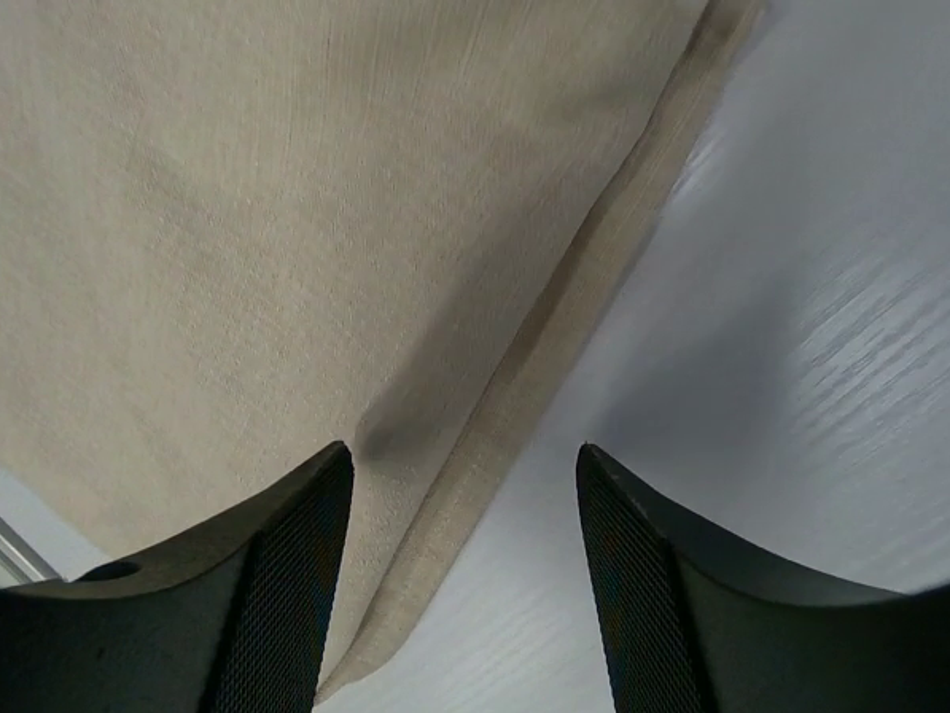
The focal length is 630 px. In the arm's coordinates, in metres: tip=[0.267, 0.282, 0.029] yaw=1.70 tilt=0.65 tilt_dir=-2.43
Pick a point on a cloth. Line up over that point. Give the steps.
Cloth: at (266, 229)
Where the gripper would land: (477, 438)
Error right in the picture: about -0.058 m
Error up in the picture: about 0.049 m
Picture right, in the arm's axes = (cos(yaw), sin(yaw)) = (cos(1.70), sin(1.70)) = (-0.129, 0.992)
Picture up, in the arm's axes = (-sin(yaw), cos(yaw)) = (-0.992, -0.129)
Move = error right * picture right + error up * picture up = -0.058 * (-0.129, 0.992) + 0.049 * (-0.992, -0.129) = (-0.041, -0.064) m
Target = tip + move = (0.267, 0.282) + (-0.041, -0.064) = (0.226, 0.218) m
Length of the move = sqrt((-0.041)^2 + (-0.064)^2) = 0.076 m
Lined up already (within 0.02 m)? 0.076 >= 0.02, so no
